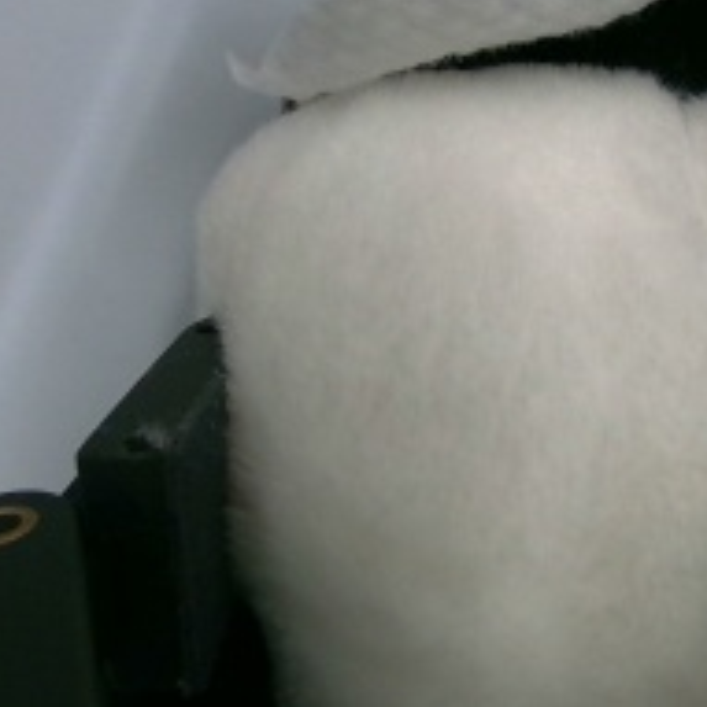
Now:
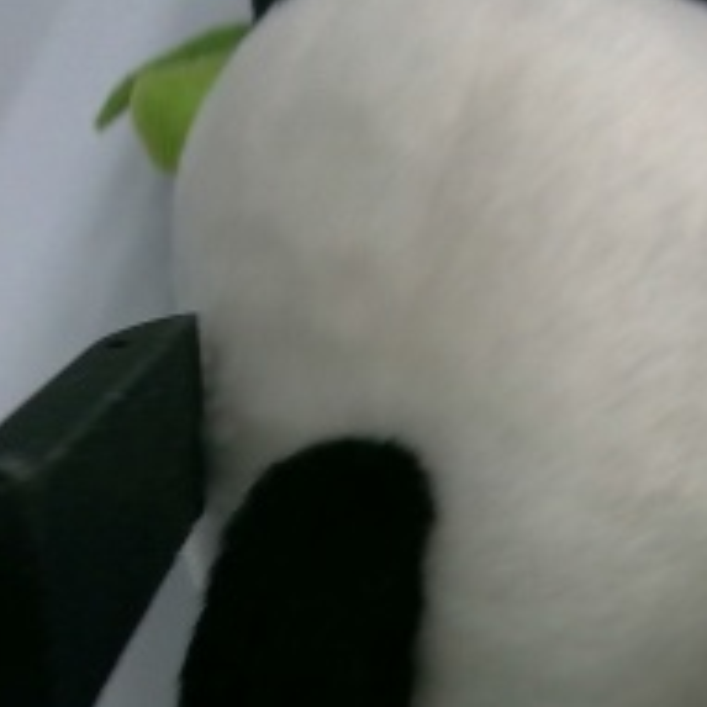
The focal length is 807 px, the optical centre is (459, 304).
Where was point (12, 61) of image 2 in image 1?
[57, 132]
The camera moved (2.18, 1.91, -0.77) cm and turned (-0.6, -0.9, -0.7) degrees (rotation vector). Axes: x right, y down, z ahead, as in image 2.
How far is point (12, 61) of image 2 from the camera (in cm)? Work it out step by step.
In image 1: (57, 132)
Lens distortion: small
Without the rotation = (57, 132) rotated by (0.6, 0.9, 0.7) degrees = (74, 120)
Shift in x = 74 − 12 = 62 px
Pixels from centre = 74 − 459 = -385 px
Depth = (focal length × move right − pixels from centre × move ahead) / shift = (807 × 2.18 − (-385) × (-0.77)) / 62 = (1759.26 − 296.45) / 62 = 1462.81 / 62 = 23.6 cm
